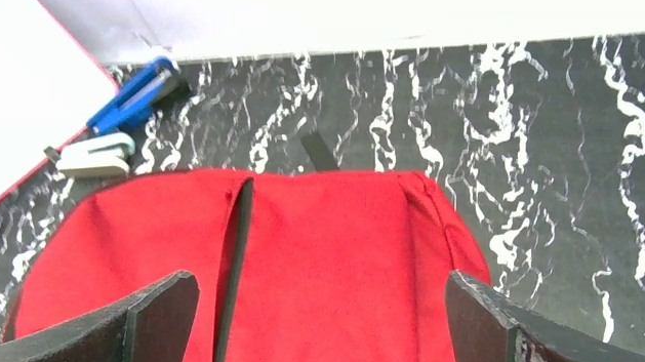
1. Is the red bag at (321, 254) less than 0.099 m from the gripper's fingertips?
No.
